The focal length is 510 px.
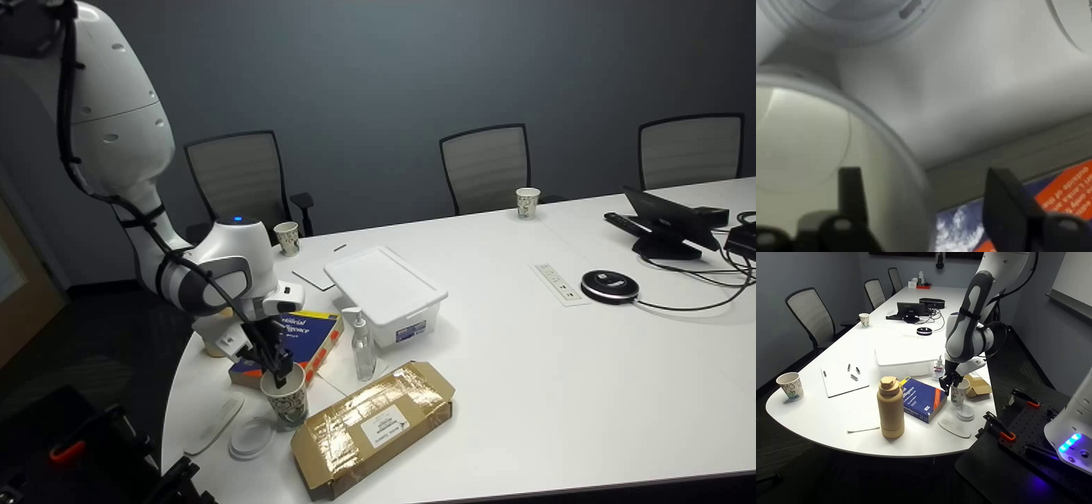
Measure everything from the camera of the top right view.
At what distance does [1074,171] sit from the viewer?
0.225m

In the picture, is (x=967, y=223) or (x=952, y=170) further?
(x=952, y=170)

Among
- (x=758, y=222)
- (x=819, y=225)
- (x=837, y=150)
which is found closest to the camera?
(x=819, y=225)

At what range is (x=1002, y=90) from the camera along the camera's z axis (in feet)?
0.820

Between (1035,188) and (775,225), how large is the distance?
0.113m

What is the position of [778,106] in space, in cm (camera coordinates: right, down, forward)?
(-6.7, -0.9, 22.7)

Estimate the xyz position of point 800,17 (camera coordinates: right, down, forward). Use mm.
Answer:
(-54, -48, 219)

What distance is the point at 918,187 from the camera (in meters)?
0.155

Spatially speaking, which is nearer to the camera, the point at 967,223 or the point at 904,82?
the point at 967,223

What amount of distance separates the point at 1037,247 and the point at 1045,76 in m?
0.134

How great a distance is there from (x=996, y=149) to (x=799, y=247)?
0.152 metres

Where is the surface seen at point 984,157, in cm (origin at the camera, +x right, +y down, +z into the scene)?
(2.8, 1.5, 25.2)

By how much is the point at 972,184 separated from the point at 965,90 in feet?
0.149

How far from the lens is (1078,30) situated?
24.7 cm

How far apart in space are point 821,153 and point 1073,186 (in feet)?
0.362

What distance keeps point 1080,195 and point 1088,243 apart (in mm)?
103

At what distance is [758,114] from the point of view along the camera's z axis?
0.225m

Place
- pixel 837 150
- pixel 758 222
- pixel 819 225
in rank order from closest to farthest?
pixel 819 225, pixel 758 222, pixel 837 150

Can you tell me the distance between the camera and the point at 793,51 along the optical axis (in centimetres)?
22.7

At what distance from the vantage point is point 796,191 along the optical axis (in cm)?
23.4

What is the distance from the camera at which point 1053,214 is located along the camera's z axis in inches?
5.42

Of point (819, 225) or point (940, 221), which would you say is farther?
point (940, 221)

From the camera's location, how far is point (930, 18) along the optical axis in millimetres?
233
